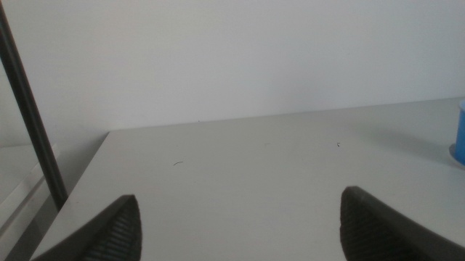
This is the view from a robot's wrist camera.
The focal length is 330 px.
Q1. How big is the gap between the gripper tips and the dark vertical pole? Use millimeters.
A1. Approximately 373mm

